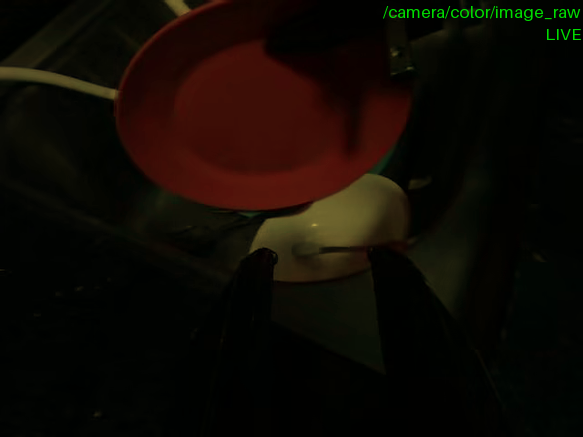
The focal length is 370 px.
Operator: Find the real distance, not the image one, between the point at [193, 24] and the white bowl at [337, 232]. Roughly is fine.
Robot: 19 cm.
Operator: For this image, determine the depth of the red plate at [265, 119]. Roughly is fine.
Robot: 28 cm.
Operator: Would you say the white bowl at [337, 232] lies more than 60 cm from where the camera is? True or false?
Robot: False.
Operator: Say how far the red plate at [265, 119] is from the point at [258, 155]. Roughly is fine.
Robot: 4 cm.
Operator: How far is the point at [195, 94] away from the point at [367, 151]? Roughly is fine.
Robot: 14 cm.
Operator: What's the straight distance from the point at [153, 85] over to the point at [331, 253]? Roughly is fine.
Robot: 18 cm.
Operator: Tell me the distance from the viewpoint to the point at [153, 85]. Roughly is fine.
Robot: 22 cm.
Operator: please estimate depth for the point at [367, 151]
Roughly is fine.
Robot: 30 cm.
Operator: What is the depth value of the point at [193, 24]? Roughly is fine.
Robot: 19 cm.
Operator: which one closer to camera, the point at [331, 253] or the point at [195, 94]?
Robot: The point at [195, 94].
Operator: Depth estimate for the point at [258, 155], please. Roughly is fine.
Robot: 32 cm.
